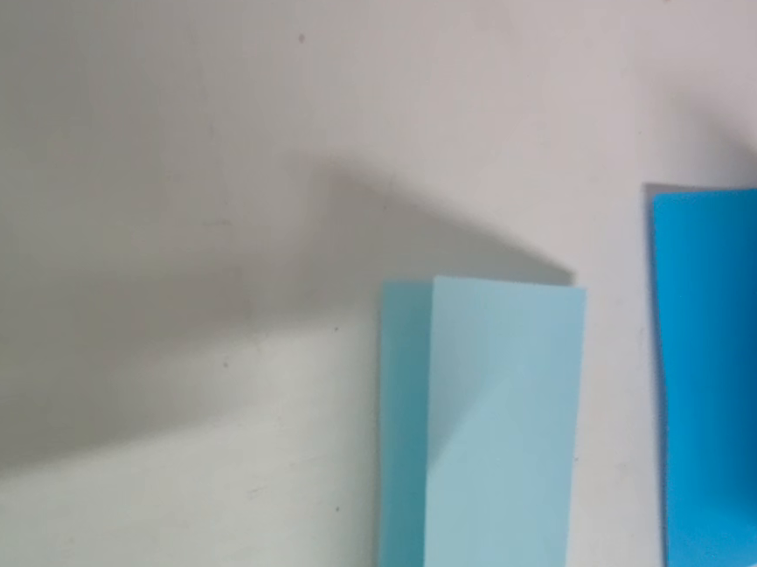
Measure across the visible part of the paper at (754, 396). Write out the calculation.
Real size ≈ 11.6 cm
Opposite edges: (752, 190), (756, 563)
Apparent size = √((756 − 752)² + (563 − 190)²) = 373 px
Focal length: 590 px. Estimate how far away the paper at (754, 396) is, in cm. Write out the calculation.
Depth = focal length × real size ÷ apparent size = 590 × 11.6 ÷ 373 = 18.3 cm
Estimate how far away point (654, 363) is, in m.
0.17
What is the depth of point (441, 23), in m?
0.14
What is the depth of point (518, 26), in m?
0.15
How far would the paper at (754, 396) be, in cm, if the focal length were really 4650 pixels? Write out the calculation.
Depth = focal length × real size ÷ apparent size = 4650 × 11.6 ÷ 373 = 144.6 cm
